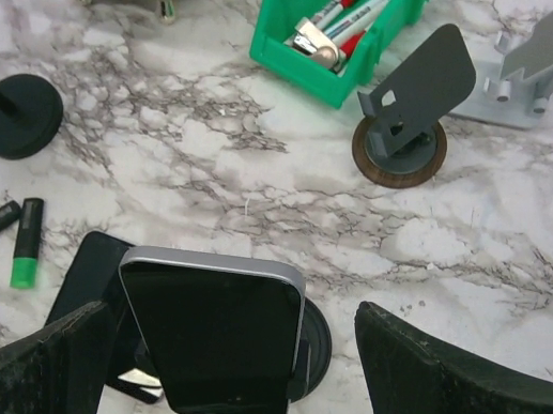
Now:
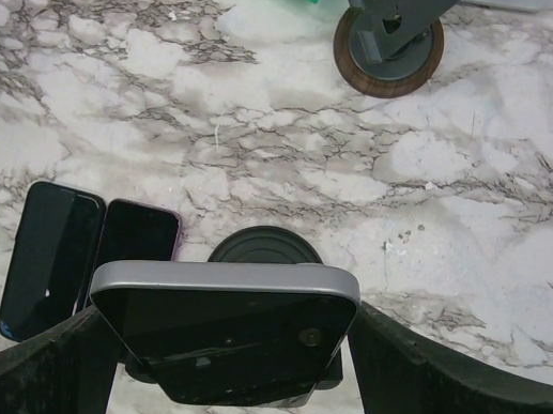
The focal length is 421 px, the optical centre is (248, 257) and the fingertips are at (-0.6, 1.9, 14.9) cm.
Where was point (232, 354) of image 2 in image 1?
[215, 341]
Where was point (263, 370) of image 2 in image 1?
[241, 365]
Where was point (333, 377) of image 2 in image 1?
[299, 377]
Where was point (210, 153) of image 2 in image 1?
[239, 221]
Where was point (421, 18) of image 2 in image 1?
[418, 125]
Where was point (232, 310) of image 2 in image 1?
[212, 290]
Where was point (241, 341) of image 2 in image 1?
[221, 326]
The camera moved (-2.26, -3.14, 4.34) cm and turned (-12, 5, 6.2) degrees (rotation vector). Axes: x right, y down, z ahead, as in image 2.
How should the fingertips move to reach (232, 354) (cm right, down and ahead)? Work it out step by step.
In image 1: (215, 341)
Lens distortion: small
Corrected for the turn = (215, 341) rotated by (12, -5, -6.2) degrees = (183, 257)
Disparity in y = 257 − 354 = -97 px
Pixels from centre = 257 − 257 = 0 px
Depth = (focal length × move down − pixels from centre × move ahead) / disparity = (421 × (-3.14) − 0 × 4.34) / (-97) = (-1321.94 − 0) / (-97) = -1321.94 / (-97) = 13.6 cm
Right of the camera = (x − centre x) × depth / focal length = (232 − 248) × 13.6 / 421 = -0.5 cm
Down from the camera = (y − centre y) × depth / focal length = (354 − 257) × 13.6 / 421 = 3.1 cm
From the fingertips = (right, down, depth) − fingertips = (-0.5, 3.1, 13.6) − (-0.6, 1.9, 14.9) = (0.1, 1.2, -1.3) cm
Would closing now pinch that exact spot? yes
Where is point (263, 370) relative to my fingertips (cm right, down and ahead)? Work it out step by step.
In image 1: (241, 365)
Lens distortion: small
Corrected for the turn = (241, 365) rotated by (12, -5, -6.2) degrees = (212, 277)
Disparity in y = 277 − 370 = -93 px
Pixels from centre = 277 − 257 = 20 px
Depth = (focal length × move down − pixels from centre × move ahead) / disparity = (421 × (-3.14) − 20 × 4.34) / (-93) = (-1321.94 − 86.8) / (-93) = -1408.74 / (-93) = 15.1 cm
Right of the camera = (x − centre x) × depth / focal length = (263 − 248) × 15.1 / 421 = 0.5 cm
Down from the camera = (y − centre y) × depth / focal length = (370 − 257) × 15.1 / 421 = 4.1 cm
From the fingertips = (right, down, depth) − fingertips = (0.5, 4.1, 15.1) − (-0.6, 1.9, 14.9) = (1.1, 2.2, 0.2) cm
Would closing now pinch that exact spot? maybe
